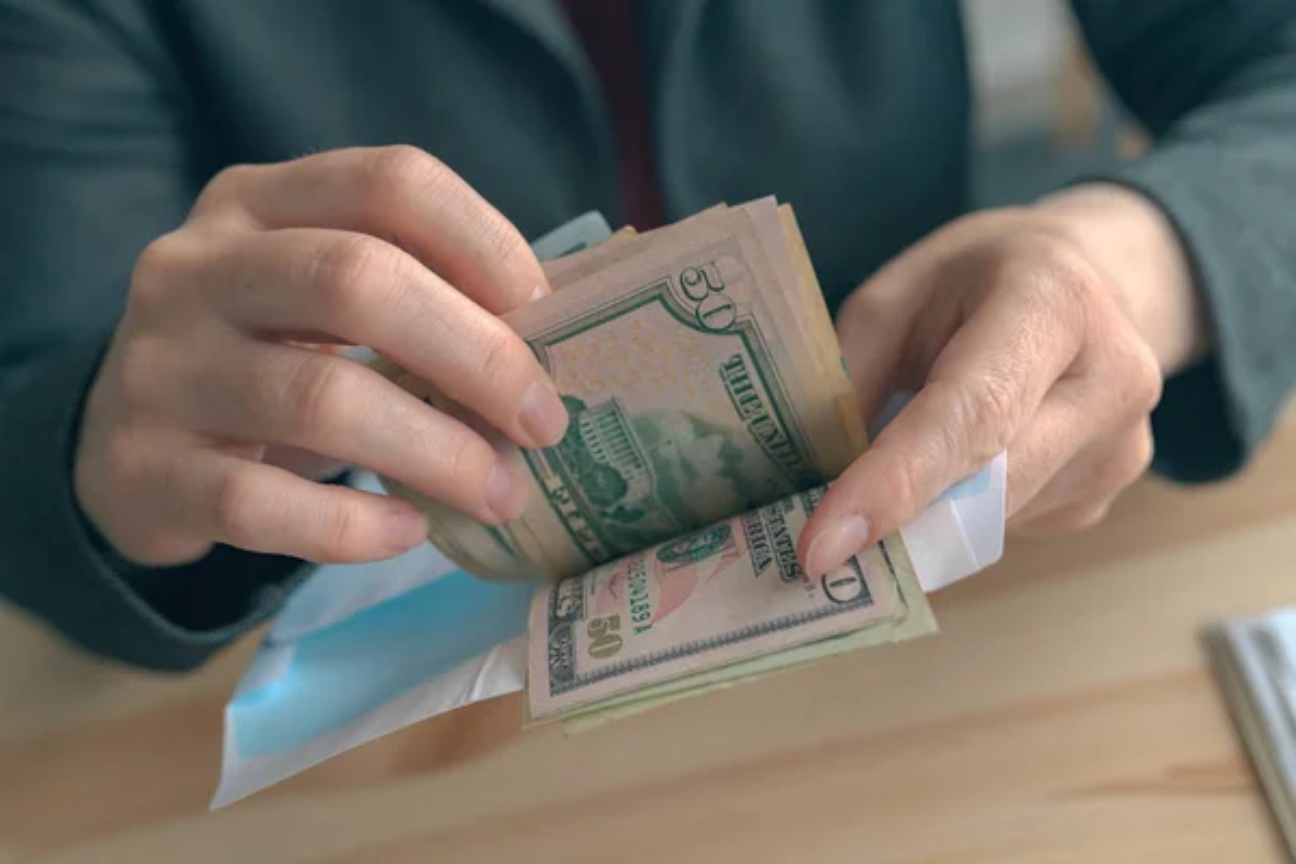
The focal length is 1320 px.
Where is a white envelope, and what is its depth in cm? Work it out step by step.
Pixel: (459, 644)
Endpoints: (225, 709), (1003, 502)
Apparent size = √((1003 - 225)² + (709 - 502)²) = 805 px
Actual size ≈ 14.3 cm
Depth = focal length × actual size / apparent size = 1320 × 14.3 / 805 = 23.4 cm
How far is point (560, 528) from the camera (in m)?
0.226
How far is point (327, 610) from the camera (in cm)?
24.8
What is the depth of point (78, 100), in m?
0.304
